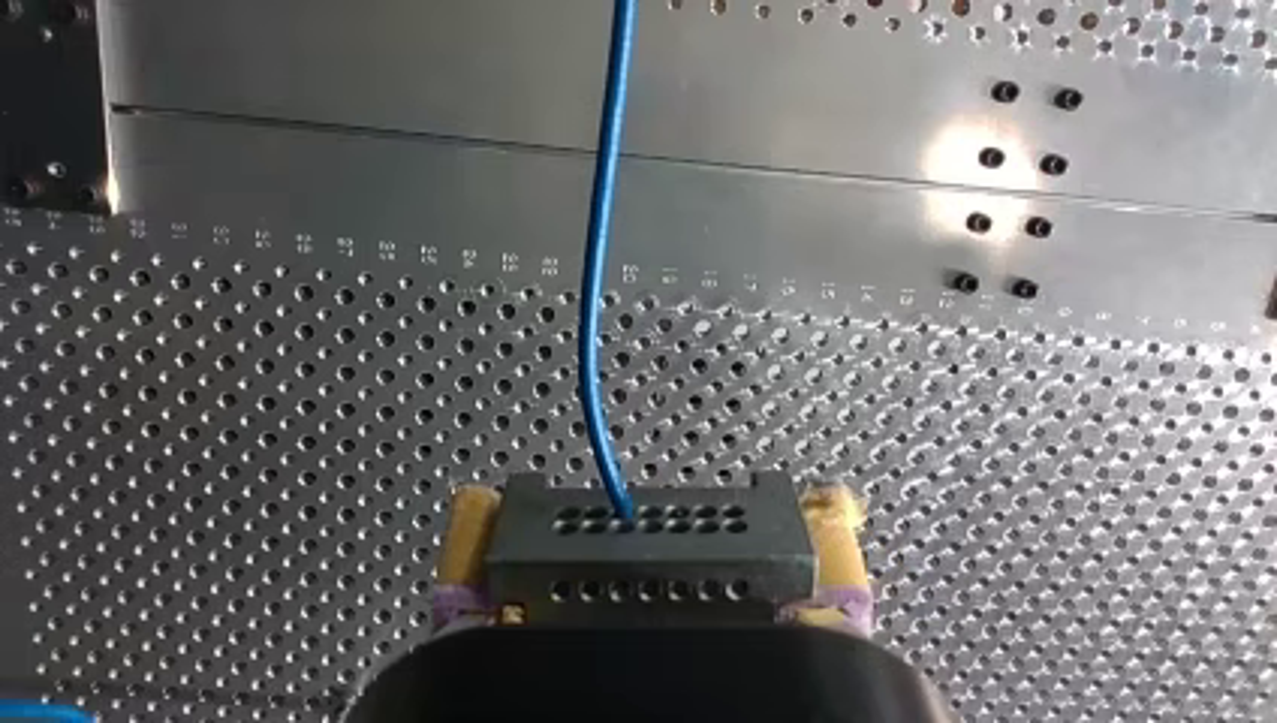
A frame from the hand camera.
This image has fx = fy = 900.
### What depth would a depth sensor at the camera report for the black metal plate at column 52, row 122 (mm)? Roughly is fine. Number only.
420

